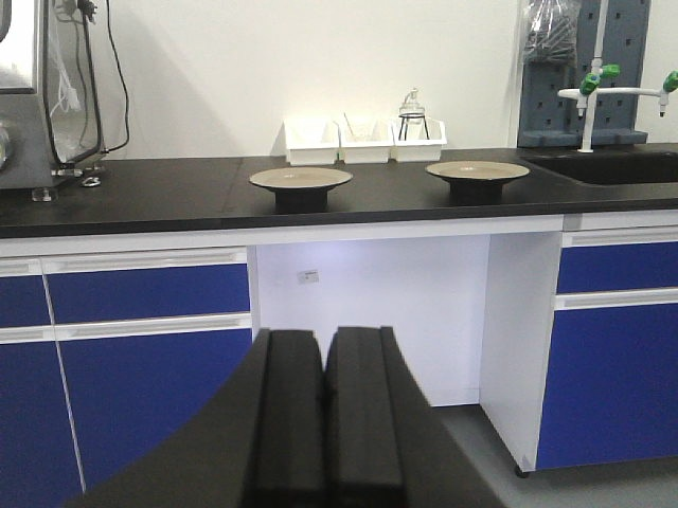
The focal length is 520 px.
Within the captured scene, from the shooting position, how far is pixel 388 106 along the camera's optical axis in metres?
1.707

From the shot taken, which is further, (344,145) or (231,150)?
(231,150)

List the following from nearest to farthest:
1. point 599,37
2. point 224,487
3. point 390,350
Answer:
point 224,487, point 390,350, point 599,37

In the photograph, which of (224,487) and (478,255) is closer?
(224,487)

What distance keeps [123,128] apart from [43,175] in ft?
1.840

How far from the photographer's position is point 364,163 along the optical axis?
1.526 m

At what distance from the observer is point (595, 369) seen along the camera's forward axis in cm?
120.4

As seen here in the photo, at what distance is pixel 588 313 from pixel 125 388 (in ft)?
3.306

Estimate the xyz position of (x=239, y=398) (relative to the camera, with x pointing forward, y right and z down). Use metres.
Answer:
(0.087, -0.014, 0.028)

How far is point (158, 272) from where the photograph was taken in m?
1.041

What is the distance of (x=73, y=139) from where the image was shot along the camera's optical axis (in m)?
1.363

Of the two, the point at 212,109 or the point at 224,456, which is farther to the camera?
the point at 212,109

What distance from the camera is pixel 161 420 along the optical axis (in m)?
1.127

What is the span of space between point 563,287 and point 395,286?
0.471 m

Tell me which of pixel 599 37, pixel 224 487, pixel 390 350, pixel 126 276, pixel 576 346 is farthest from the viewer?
pixel 599 37

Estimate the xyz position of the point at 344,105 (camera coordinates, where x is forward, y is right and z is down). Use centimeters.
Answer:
(169.4, 5.8, -40.5)

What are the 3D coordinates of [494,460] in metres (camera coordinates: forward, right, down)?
(1.426, 0.452, 0.625)

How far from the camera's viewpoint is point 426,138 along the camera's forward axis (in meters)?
1.629

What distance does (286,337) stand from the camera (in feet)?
0.359

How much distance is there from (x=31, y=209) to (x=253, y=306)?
50.1cm

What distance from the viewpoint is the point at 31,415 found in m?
1.097

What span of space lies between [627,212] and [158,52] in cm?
133.9

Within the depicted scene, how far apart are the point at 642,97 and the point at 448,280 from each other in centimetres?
97.6
